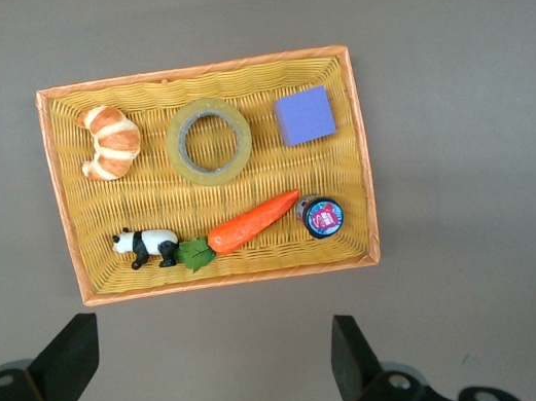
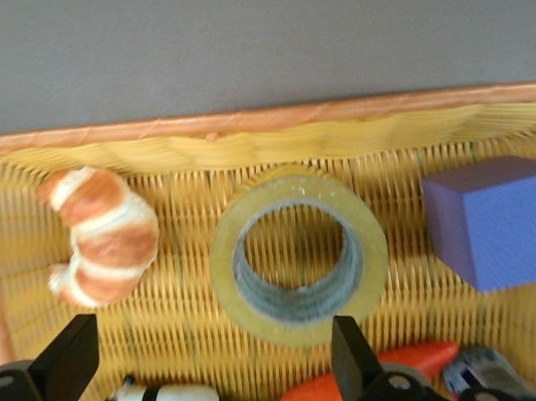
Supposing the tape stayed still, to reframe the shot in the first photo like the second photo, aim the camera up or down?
up
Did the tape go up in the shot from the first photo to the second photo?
no
